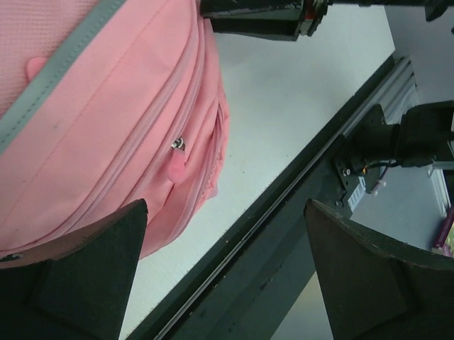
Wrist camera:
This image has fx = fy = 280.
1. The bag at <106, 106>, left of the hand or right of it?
Left, that's it.
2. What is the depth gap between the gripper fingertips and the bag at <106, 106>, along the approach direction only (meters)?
0.059 m along the approach axis.
